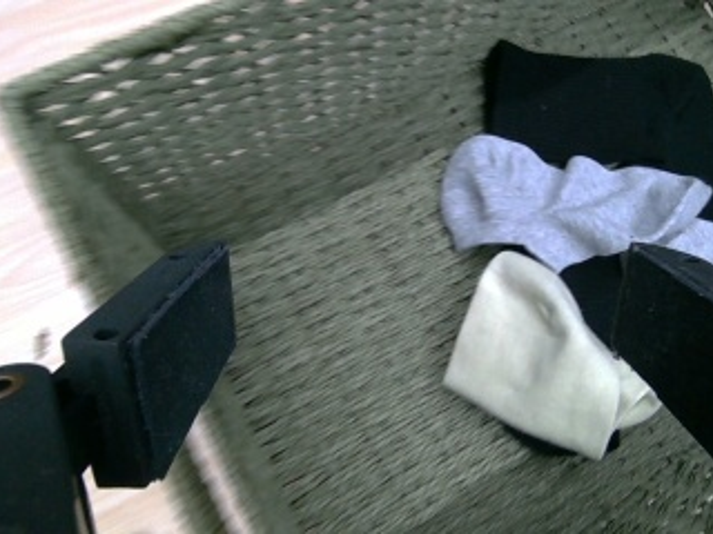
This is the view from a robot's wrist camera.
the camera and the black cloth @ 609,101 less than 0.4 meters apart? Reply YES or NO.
YES
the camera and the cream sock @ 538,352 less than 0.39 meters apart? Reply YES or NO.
YES
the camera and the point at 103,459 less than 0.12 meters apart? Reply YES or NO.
YES
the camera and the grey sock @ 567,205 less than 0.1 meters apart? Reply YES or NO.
NO
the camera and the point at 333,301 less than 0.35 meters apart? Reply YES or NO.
YES
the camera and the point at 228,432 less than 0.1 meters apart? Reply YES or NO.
NO
